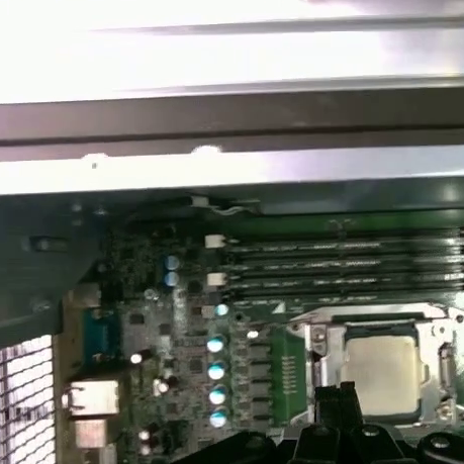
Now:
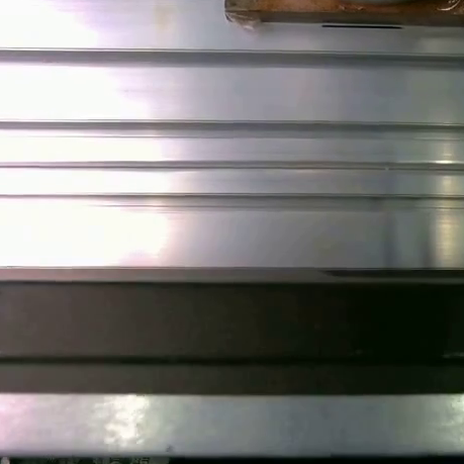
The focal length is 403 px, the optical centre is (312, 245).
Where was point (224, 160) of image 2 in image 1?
hidden
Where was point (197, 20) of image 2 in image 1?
out of view
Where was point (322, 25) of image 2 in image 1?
out of view
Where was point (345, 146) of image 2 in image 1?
hidden
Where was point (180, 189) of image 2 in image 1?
hidden
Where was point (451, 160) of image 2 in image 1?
out of view
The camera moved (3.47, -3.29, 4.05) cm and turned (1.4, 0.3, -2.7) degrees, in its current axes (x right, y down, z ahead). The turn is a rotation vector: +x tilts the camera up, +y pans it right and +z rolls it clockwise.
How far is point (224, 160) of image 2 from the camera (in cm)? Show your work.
Same point in image 1: hidden, so can't triangulate
Estimated depth ≈ 22.4 cm
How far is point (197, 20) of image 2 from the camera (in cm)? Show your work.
Same point in image 1: out of view, so can't triangulate
Estimated depth ≈ 21.8 cm
